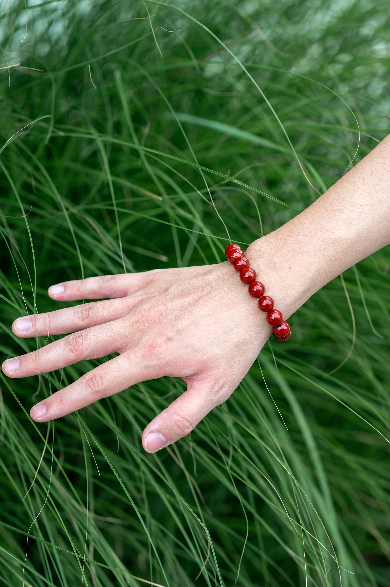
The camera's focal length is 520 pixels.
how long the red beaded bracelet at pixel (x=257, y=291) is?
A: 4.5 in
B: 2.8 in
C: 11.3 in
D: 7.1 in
B: 2.8 in
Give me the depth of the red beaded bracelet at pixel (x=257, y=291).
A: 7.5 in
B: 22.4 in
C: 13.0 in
C: 13.0 in
